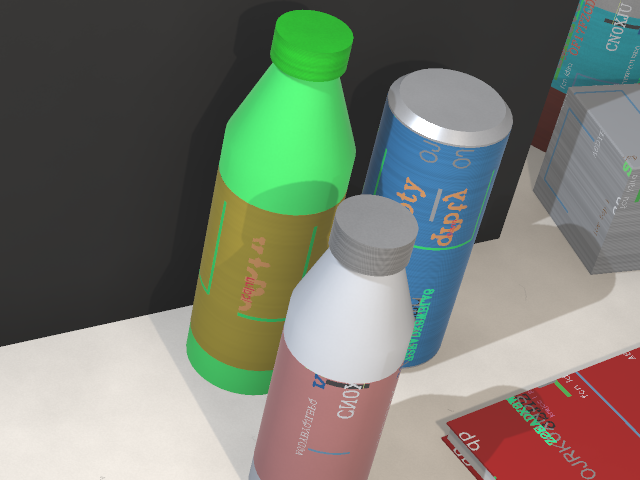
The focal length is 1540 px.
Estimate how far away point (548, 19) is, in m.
0.699
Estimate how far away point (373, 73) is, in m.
0.666
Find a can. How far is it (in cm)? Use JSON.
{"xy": [438, 183], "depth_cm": 62.7}
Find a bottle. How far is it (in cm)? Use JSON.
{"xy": [341, 349], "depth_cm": 55.3}
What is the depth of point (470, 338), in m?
0.725
